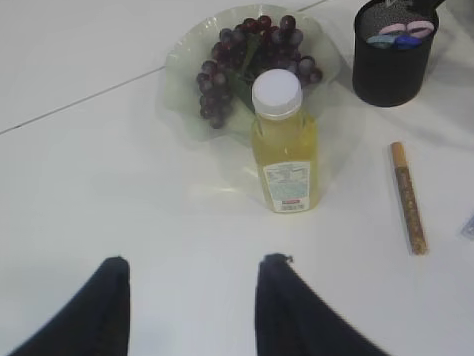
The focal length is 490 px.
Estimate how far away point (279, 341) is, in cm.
9.5
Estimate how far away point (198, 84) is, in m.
0.654
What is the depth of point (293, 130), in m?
0.431
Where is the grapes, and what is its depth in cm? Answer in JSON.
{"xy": [247, 62], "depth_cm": 60.3}
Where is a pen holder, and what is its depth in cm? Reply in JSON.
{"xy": [394, 52], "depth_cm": 51.0}
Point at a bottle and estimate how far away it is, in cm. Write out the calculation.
Position in the image: (284, 141)
Endpoints: (252, 142), (317, 140)
Apparent span = sqrt((317 - 252)**2 + (142 - 140)**2) = 65 px
Physical span ~ 5.9 cm
Depth = focal length * physical span / apparent span = 490 * 5.9 / 65 = 44.5 cm
